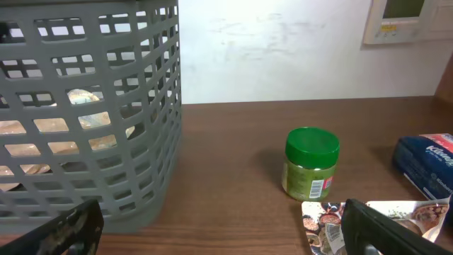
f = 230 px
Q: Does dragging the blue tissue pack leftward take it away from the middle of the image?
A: no
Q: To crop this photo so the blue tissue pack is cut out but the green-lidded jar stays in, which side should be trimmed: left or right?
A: right
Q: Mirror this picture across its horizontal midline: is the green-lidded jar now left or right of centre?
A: right
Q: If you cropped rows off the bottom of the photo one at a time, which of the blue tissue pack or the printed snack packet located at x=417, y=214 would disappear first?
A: the printed snack packet
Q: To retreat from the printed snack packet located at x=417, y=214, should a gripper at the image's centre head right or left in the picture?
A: left
